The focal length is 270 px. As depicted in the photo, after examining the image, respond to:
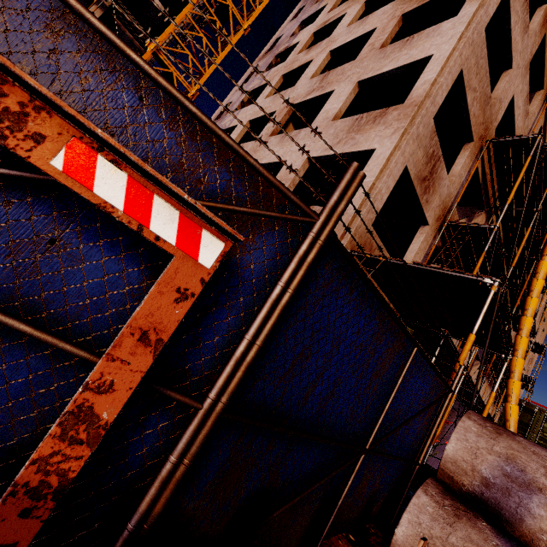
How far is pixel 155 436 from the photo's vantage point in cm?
132

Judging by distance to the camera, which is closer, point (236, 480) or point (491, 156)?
point (236, 480)

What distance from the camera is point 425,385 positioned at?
11.1 feet

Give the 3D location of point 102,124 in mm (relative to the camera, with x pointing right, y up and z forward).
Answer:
(-731, 636, 1166)

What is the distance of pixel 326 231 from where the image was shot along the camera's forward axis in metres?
1.53

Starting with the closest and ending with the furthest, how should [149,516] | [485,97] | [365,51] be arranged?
1. [149,516]
2. [485,97]
3. [365,51]

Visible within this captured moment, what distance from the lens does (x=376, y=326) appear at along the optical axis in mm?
2279

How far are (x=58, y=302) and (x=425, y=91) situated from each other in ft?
33.8

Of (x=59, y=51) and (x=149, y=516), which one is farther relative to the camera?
(x=149, y=516)

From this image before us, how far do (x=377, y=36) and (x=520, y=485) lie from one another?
15630 mm

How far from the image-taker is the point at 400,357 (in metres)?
2.73

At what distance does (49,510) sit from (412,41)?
14121 millimetres

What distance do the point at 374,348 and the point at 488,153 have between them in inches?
506

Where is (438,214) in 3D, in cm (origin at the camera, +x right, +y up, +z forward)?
(600, 214, 998)

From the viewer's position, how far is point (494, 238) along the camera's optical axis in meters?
9.40

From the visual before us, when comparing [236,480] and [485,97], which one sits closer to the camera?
[236,480]

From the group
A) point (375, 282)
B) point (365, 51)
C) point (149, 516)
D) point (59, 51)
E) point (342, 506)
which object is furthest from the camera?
point (365, 51)

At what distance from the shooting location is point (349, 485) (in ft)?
8.30

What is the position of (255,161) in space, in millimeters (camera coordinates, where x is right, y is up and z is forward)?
(-90, 550, 1338)

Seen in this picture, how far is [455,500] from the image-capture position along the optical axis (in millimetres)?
3189

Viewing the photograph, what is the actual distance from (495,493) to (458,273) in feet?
10.6

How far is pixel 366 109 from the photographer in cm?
1238

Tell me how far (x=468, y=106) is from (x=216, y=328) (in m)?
12.4
